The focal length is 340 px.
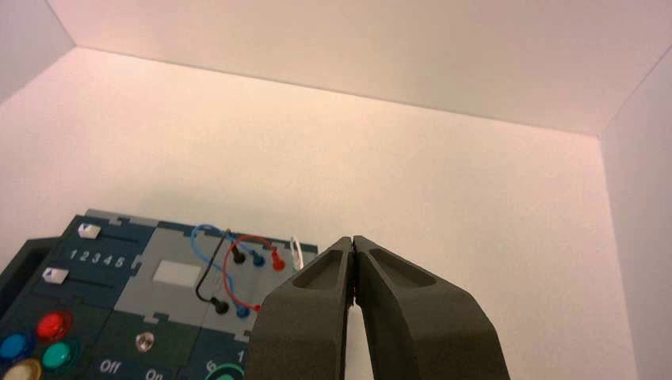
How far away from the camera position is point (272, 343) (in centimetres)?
7.0

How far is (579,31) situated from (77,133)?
0.860 meters

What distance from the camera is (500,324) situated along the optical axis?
0.423m

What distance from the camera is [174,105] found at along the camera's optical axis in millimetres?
666

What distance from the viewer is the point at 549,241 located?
488 mm

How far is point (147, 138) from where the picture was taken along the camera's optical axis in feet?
2.024

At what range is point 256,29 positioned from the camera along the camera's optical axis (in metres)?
0.626

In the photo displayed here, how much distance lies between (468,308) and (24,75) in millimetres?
968

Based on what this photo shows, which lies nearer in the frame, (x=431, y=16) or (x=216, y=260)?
(x=216, y=260)

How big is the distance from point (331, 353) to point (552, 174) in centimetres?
61.4

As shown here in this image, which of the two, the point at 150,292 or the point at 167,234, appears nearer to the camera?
the point at 150,292

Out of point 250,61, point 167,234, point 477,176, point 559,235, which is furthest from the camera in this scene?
point 250,61

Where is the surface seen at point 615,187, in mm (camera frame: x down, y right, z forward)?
(-2, 442, 523)

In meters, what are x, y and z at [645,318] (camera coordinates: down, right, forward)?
(0.157, 0.376, 0.404)

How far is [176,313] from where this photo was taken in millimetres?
352

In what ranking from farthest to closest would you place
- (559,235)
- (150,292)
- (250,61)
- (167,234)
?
(250,61)
(559,235)
(167,234)
(150,292)

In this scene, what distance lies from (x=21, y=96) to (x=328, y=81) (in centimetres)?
63.3

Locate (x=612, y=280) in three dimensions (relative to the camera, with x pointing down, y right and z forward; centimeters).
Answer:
(12.6, 38.0, 45.3)

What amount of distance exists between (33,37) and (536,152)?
40.56 inches

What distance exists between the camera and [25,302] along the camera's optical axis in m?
0.361

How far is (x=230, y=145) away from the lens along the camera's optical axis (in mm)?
603

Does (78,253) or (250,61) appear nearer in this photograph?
(78,253)

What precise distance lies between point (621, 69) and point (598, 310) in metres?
0.364
